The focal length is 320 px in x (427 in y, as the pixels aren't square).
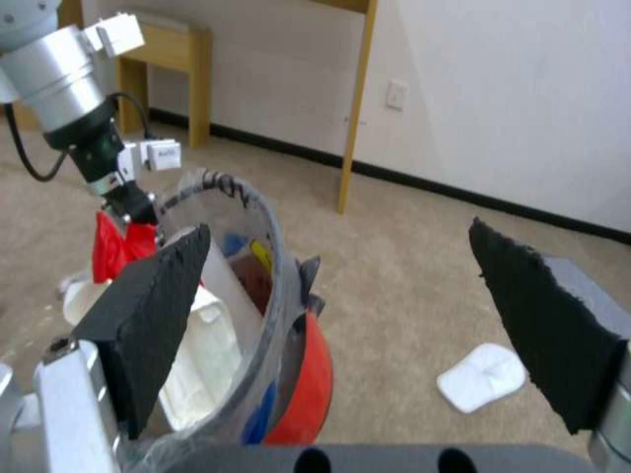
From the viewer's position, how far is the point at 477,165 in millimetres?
1543

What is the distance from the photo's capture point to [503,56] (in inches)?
55.09

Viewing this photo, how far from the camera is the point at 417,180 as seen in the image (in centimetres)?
159.4

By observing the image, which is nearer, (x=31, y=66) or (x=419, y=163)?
(x=31, y=66)

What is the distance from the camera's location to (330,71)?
4.910 feet

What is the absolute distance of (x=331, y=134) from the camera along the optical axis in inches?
62.35

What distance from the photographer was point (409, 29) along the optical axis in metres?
1.413

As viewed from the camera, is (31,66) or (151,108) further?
(151,108)

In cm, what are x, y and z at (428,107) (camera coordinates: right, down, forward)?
(53.3, -44.7, 149.9)

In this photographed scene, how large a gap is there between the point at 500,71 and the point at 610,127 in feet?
1.728

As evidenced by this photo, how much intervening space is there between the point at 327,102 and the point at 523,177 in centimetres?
97.5

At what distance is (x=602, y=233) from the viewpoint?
5.069 feet

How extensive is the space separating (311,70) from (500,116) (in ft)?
2.896

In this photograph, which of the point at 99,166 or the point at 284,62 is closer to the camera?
the point at 99,166

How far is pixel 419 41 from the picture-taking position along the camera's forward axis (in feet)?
4.669

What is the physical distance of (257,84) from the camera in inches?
61.10

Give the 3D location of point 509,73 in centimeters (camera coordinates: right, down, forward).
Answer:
(86.7, -53.4, 141.6)

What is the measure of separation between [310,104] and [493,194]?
95.3cm

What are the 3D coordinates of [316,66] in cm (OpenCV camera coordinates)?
(1.2, -58.6, 149.4)

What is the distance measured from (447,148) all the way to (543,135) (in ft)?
1.397

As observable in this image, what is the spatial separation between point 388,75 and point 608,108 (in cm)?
96.6
